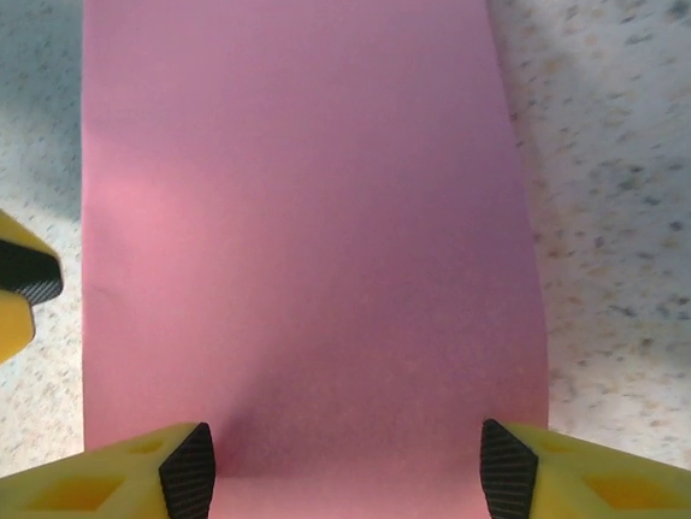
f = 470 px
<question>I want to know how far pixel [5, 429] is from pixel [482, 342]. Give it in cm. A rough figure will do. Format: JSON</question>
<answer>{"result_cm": 31}</answer>
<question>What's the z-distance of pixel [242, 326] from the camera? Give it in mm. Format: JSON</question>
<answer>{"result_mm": 136}</answer>
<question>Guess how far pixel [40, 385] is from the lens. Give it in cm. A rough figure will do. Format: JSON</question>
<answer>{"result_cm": 26}</answer>
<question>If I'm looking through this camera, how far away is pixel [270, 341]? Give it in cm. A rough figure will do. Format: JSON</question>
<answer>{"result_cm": 13}</answer>
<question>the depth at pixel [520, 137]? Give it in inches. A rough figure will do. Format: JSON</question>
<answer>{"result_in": 5}</answer>
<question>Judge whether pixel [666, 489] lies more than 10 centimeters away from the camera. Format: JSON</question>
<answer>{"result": false}</answer>
